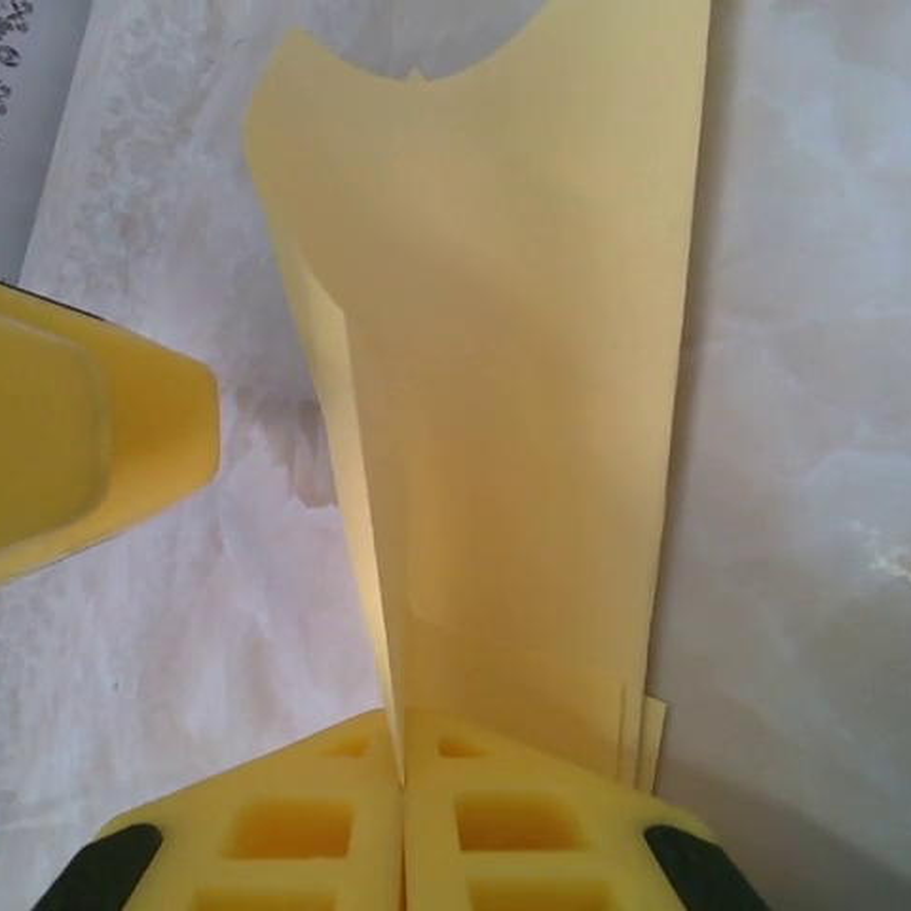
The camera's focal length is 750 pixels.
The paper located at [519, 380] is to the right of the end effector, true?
Yep
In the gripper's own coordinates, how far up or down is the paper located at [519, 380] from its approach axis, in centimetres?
3.7 centimetres up
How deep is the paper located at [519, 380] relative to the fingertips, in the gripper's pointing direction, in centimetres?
3.3 centimetres
